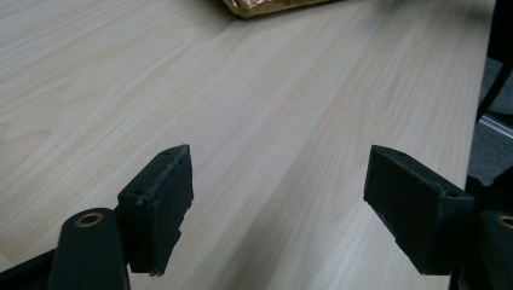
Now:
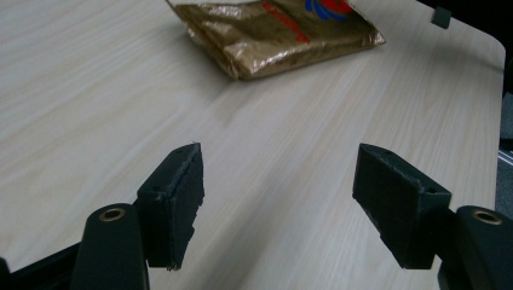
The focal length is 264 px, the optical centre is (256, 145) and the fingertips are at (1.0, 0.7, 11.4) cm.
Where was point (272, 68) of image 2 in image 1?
[269, 5]
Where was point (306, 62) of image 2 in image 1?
[301, 3]
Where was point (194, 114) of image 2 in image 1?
[198, 45]
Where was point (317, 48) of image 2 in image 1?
out of view
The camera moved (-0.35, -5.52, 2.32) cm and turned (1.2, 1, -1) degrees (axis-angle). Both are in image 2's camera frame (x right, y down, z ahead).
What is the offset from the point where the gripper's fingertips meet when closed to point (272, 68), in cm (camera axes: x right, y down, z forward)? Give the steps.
Match in image 1: (269, 5)
Lens distortion: small
With the camera's turn undone = (269, 5) rotated by (-1.2, -1, 1) degrees = (267, 12)
Parallax in y = 12 - 68 = -56 px
Pixels from centre = 12 - 145 = -133 px
Depth = (focal length * move down - pixels from centre * move ahead) / parallax = (264 * (-5.52) - (-133) * 2.32) / (-56) = (-1457.28 - (-308.56)) / (-56) = -1148.72 / (-56) = 20.5 cm
Right of the camera = (x - centre x) * depth / focal length = (272 - 256) * 20.5 / 264 = 1.2 cm
Down from the camera = (y - centre y) * depth / focal length = (68 - 145) * 20.5 / 264 = -6.0 cm
From the fingertips = (right, down, depth) - fingertips = (1.2, -6.0, 20.5) - (1.0, 0.7, 11.4) = (0.2, -6.7, 9.1) cm
Would closing now pinch that exact spot? no
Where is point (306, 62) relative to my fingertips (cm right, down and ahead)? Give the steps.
Match in image 1: (301, 3)
Lens distortion: small
With the camera's turn undone = (301, 3) rotated by (-1.2, -1, 1) degrees = (298, 11)
Parallax in y = 11 - 62 = -51 px
Pixels from centre = 11 - 145 = -134 px
Depth = (focal length * move down - pixels from centre * move ahead) / parallax = (264 * (-5.52) - (-134) * 2.32) / (-51) = (-1457.28 - (-310.88)) / (-51) = -1146.4 / (-51) = 22.5 cm
Right of the camera = (x - centre x) * depth / focal length = (306 - 256) * 22.5 / 264 = 4.3 cm
Down from the camera = (y - centre y) * depth / focal length = (62 - 145) * 22.5 / 264 = -7.1 cm
From the fingertips = (right, down, depth) - fingertips = (4.3, -7.1, 22.5) - (1.0, 0.7, 11.4) = (3.3, -7.8, 11.1) cm
Would closing now pinch that exact spot? no
